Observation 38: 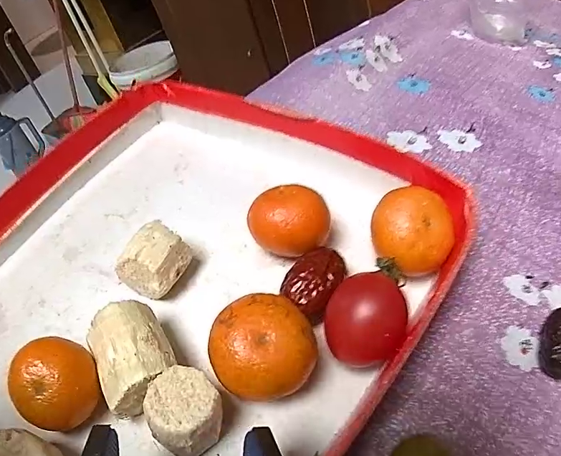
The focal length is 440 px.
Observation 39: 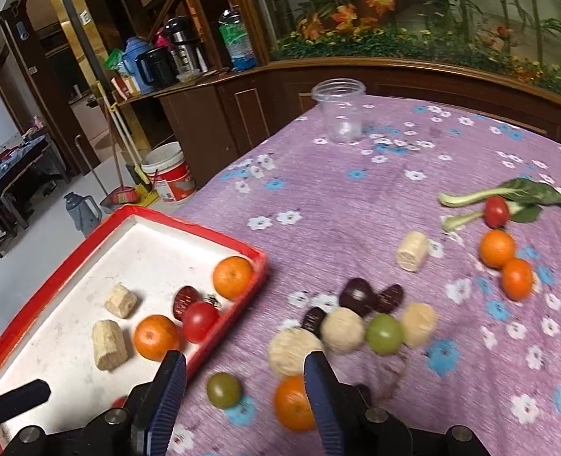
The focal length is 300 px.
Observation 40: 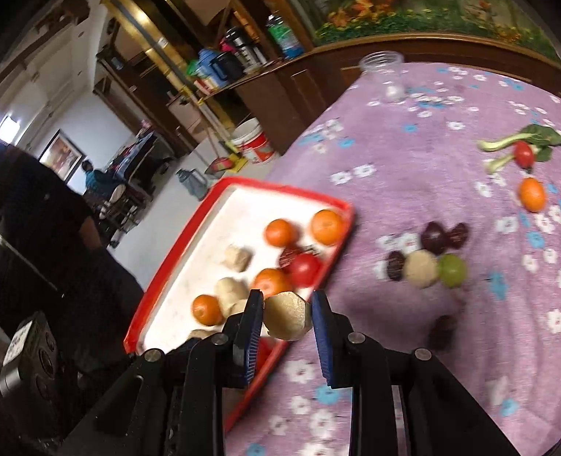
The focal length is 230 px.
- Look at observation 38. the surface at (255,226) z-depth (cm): 18.0
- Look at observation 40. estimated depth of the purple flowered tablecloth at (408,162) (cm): 23.7
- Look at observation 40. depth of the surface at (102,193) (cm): 237.6
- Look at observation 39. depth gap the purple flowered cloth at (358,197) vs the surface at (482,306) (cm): 12.9
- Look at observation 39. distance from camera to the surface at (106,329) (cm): 20.7
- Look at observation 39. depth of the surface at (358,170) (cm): 37.9
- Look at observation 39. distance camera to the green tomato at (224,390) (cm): 17.4
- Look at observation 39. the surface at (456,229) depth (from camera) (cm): 27.0
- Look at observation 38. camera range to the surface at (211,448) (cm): 13.8
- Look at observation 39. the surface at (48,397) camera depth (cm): 13.0
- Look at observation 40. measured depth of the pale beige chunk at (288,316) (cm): 11.5
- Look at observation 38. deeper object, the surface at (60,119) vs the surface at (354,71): surface at (60,119)
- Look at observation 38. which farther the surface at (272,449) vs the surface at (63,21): surface at (63,21)
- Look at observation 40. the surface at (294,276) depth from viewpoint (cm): 19.9
